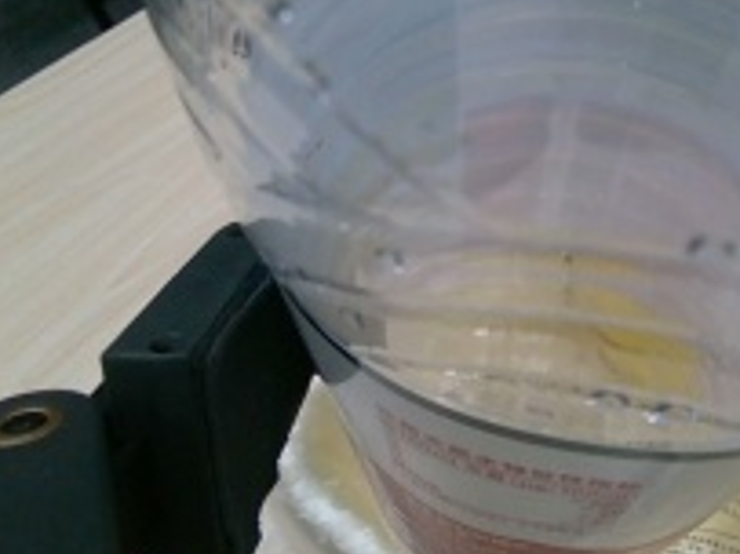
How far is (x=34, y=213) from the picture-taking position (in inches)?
17.73

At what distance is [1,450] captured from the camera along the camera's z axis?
0.228 feet

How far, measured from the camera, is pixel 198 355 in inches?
2.94

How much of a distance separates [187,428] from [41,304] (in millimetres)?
366

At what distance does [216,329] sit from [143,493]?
0.016 m

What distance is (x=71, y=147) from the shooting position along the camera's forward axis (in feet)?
1.568

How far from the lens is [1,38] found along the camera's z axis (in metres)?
1.590

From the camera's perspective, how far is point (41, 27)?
1598 mm

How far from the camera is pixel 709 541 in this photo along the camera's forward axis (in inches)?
11.55

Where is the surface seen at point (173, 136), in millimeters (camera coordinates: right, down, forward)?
(-111, -82, 475)

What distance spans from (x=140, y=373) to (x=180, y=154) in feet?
1.335

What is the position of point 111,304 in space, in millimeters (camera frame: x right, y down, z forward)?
(-123, 12, 409)

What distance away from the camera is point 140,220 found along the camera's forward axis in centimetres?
43.8

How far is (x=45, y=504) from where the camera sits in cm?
6.3

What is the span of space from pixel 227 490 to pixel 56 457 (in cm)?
1.6

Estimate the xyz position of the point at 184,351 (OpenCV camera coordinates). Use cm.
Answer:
(-1.6, 0.6, 7.4)
